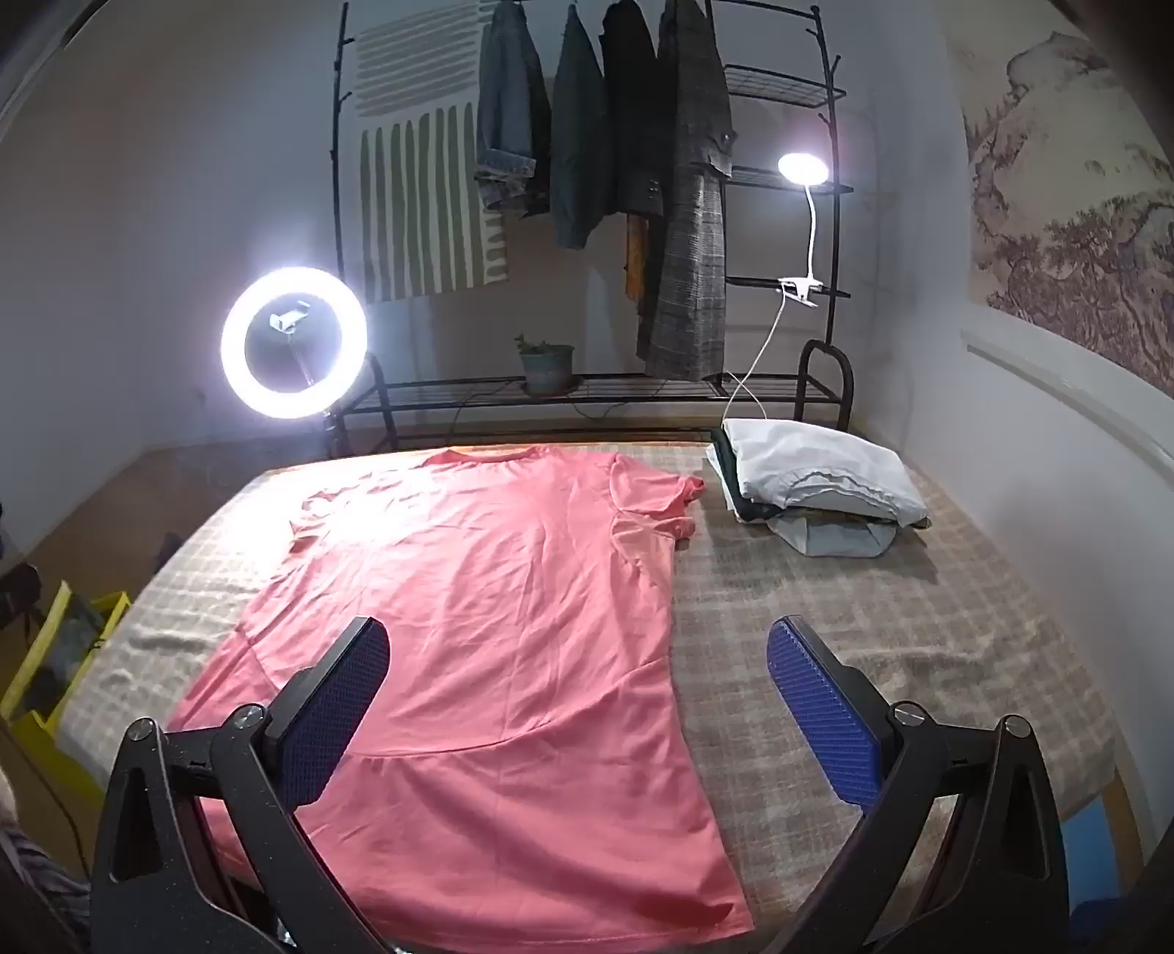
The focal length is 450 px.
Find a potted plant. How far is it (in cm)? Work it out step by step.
Position in the image: (544, 362)
Endpoints: (543, 340), (546, 396)
Apparent size = √((546 - 543)² + (396 - 340)²) = 56 px
Physical size ≈ 15.2 cm
Depth = focal length × physical size / apparent size = 450 × 15.2 / 56 = 122.1 cm
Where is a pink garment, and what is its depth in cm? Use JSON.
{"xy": [515, 793], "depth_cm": 22.9}
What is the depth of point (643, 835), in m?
0.198
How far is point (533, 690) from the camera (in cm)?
30.3
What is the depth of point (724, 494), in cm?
54.1
